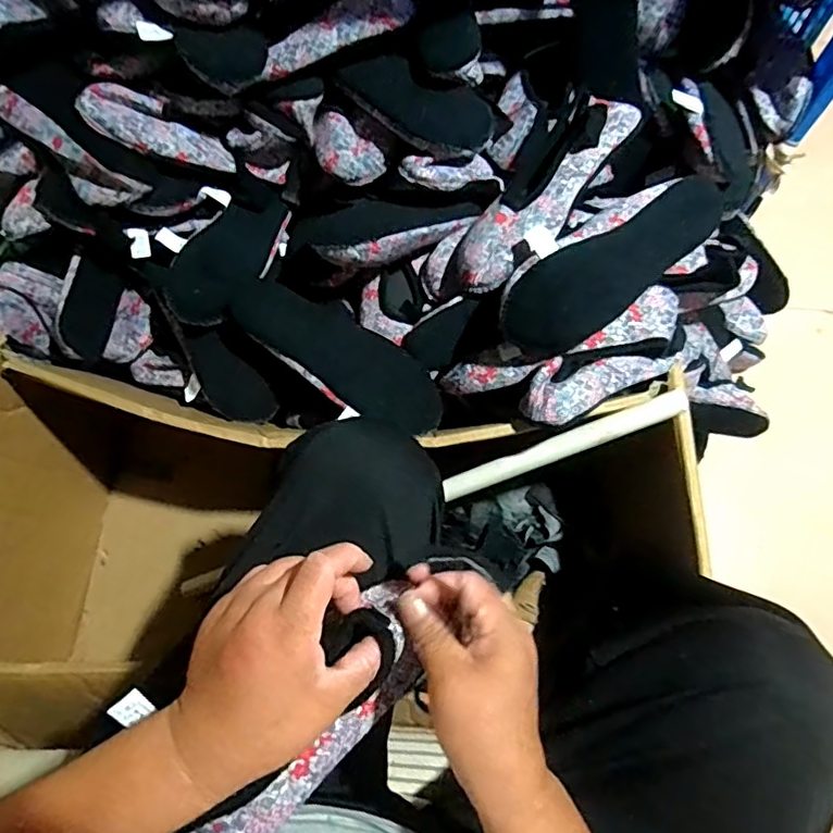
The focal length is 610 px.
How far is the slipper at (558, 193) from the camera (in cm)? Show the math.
Edge pixels: (442, 298), (637, 107)
Physical size across the line of sight ≈ 28.8 cm
Size in the image = √((637 − 442)² + (298 − 107)²) = 273 px
Depth = focal length × physical size / size in the image = 610 × 28.8 / 273 = 64.4 cm
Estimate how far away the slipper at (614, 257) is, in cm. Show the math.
Edge pixels: (504, 337), (722, 197)
Physical size across the line of sight ≈ 26.5 cm
Size in the image = √((722 − 504)² + (337 − 197)²) = 259 px
Depth = focal length × physical size / size in the image = 610 × 26.5 / 259 = 62.4 cm
